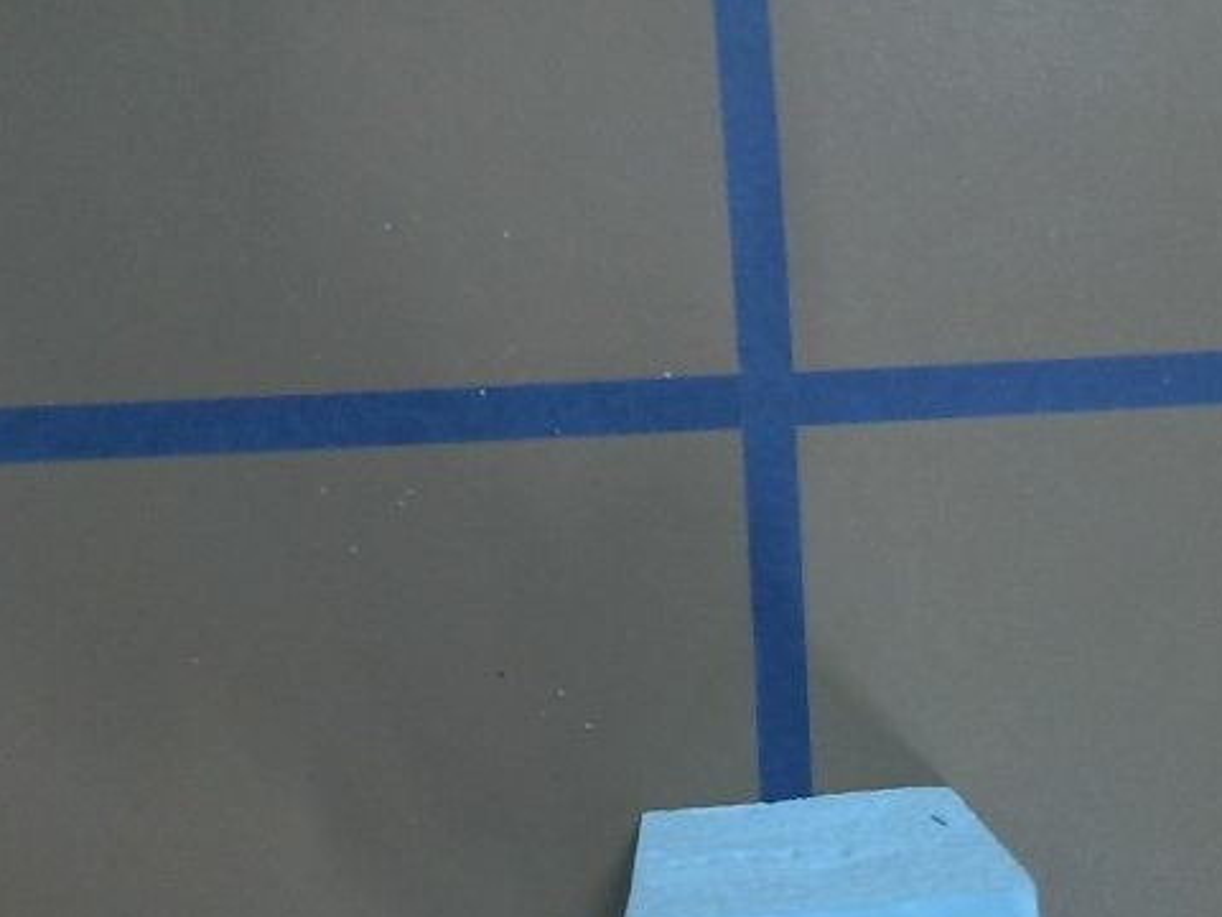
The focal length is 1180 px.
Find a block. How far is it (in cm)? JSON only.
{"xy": [897, 862], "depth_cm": 18.3}
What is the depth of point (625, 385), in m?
0.215
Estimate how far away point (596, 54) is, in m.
0.210
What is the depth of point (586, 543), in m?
0.216
